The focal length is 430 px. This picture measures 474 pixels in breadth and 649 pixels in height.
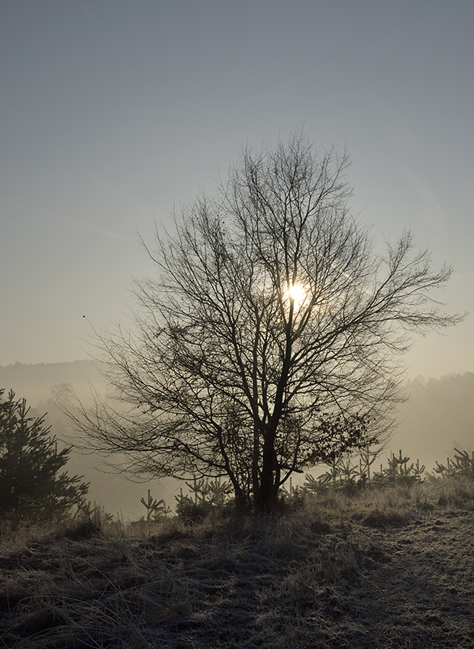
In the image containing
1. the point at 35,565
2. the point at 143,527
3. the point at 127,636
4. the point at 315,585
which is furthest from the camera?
the point at 143,527

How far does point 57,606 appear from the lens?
12.1ft

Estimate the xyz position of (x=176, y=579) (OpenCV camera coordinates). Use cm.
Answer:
(-60, 254, 426)

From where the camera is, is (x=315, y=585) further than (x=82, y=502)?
No

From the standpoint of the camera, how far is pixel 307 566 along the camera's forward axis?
4.70 metres

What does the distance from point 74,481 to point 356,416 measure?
1463cm

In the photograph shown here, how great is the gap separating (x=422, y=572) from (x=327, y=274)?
224 inches

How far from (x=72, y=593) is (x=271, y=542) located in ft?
8.57

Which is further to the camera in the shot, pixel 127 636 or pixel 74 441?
pixel 74 441

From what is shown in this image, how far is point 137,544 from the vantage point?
5.57m

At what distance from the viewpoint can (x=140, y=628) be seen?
336 cm

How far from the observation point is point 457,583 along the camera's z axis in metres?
4.30

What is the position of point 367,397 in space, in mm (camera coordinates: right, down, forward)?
(2553, 1426, 8367)

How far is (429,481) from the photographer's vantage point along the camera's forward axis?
1366 cm

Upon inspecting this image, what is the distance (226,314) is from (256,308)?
0.64 meters

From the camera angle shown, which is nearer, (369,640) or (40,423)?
(369,640)

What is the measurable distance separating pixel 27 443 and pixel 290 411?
41.8 ft

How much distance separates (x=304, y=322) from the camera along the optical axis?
8.70 m

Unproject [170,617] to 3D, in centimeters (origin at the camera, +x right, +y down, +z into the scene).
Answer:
(-55, 244, 356)

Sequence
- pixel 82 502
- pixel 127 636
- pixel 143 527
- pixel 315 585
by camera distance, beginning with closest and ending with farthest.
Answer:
1. pixel 127 636
2. pixel 315 585
3. pixel 143 527
4. pixel 82 502

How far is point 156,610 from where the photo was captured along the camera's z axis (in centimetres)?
366

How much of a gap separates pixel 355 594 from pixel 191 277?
6.30 m

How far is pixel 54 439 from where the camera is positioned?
683 inches
